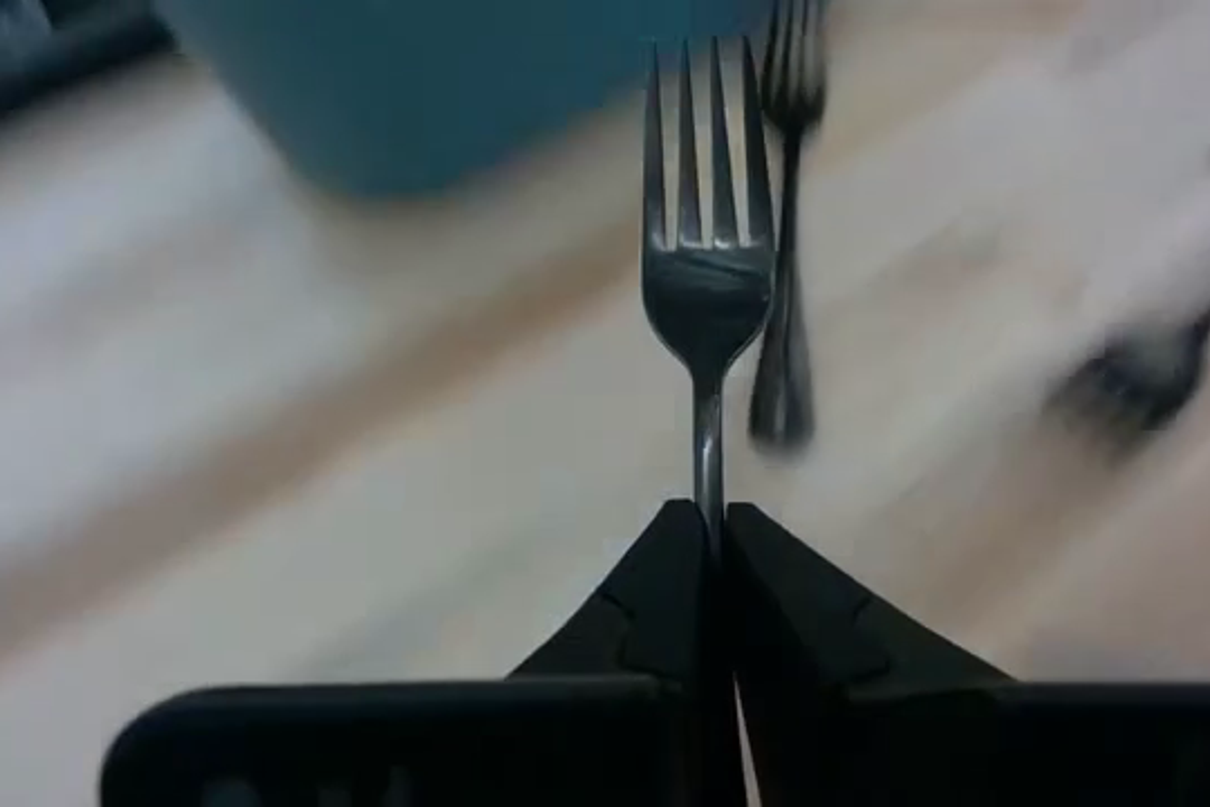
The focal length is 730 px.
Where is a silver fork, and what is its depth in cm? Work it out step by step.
Location: (706, 276)
Endpoints: (644, 295), (771, 295)
Size in pixels = 771 − 644 = 127 px
Actual size ≈ 2.0 cm
Depth = focal length × actual size / size in pixels = 730 × 2.0 / 127 = 11.5 cm
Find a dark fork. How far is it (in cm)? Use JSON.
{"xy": [796, 59], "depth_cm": 27.3}
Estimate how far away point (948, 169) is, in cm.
23.9
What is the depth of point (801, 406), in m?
0.197
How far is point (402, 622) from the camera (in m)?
0.176
